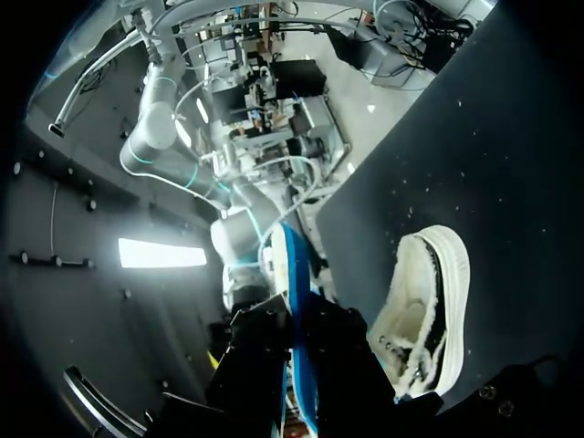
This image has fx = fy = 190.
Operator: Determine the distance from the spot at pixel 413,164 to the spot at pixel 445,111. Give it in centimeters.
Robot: 8.1cm
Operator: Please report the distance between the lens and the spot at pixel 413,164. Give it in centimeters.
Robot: 18.7cm
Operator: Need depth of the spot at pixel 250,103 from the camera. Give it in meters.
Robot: 1.889m
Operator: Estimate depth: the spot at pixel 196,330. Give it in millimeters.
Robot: 3144mm
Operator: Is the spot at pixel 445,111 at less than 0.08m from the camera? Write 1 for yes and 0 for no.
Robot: 0
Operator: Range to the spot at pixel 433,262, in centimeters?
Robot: 13.8cm
